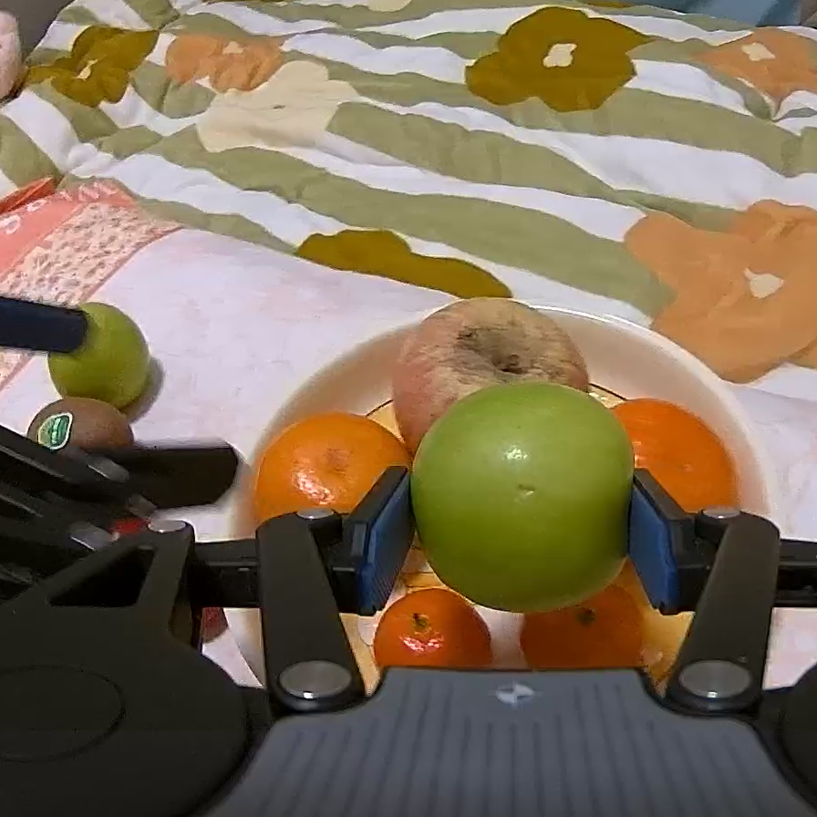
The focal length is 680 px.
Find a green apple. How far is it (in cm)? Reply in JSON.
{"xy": [520, 474], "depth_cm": 12.0}
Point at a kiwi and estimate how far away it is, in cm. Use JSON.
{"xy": [64, 424], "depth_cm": 24.7}
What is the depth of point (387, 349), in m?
0.288
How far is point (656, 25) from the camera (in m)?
1.002
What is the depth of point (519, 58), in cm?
90.9
